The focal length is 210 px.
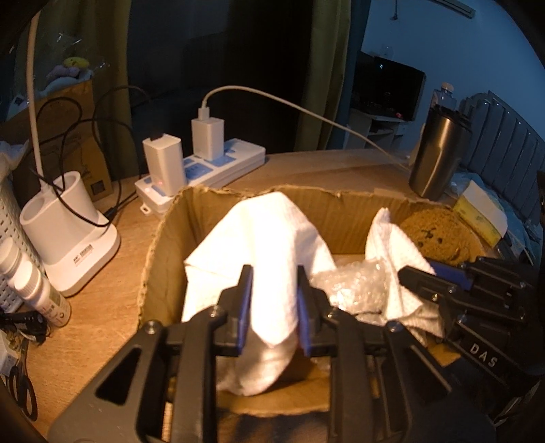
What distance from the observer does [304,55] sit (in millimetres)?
620

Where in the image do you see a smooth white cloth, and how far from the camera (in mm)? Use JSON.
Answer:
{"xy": [265, 245], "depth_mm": 105}

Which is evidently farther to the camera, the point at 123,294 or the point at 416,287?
the point at 123,294

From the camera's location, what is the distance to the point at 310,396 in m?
0.100

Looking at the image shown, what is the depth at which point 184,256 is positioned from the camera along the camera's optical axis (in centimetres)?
14.1

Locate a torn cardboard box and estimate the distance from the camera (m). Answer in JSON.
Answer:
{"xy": [163, 245], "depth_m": 0.111}

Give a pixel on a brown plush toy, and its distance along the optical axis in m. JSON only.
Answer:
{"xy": [439, 235], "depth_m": 0.133}

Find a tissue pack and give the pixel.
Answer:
(480, 211)

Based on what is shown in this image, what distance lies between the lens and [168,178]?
0.627 feet

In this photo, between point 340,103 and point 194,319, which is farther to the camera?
point 340,103

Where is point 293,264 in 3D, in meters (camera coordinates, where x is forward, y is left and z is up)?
(0.103, -0.011, -0.022)

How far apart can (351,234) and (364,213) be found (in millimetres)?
23

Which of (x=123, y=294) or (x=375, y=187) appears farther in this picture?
(x=375, y=187)

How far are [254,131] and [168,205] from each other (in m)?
0.640

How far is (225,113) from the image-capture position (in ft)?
2.058

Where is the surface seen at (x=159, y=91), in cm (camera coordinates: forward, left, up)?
(42.6, 29.9, 34.7)

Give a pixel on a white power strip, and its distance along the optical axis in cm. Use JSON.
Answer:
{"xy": [217, 167], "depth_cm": 25.7}

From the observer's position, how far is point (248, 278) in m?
0.098

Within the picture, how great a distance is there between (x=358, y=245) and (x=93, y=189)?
1.111 ft

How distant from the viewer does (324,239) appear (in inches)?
6.94

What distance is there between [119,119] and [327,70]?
2.393ft

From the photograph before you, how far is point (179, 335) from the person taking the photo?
0.218 feet
